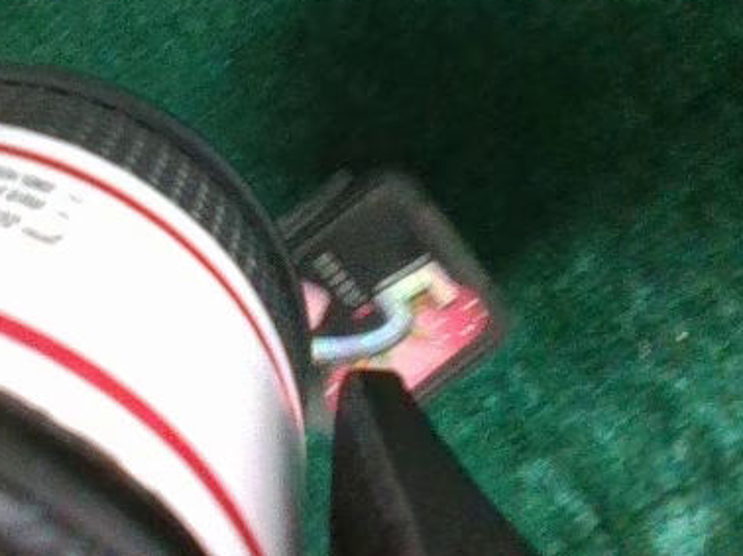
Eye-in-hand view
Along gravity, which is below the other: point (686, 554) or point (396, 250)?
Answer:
It's point (686, 554).
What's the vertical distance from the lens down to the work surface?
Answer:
The camera is at 0.309 meters.
